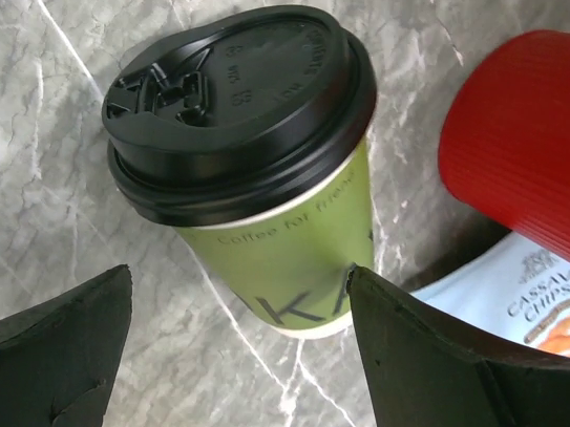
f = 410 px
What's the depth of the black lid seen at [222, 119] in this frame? 0.117 metres
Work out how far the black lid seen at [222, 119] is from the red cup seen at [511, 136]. 0.157 metres
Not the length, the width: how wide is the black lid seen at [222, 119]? 0.085 metres
